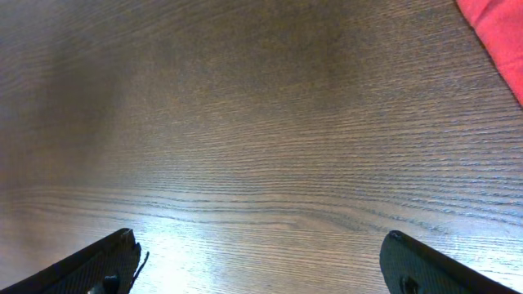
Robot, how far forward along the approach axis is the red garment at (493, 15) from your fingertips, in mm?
79 mm.
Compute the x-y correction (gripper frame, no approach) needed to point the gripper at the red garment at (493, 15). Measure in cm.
Right by 11.9 cm / up by 7.6 cm.
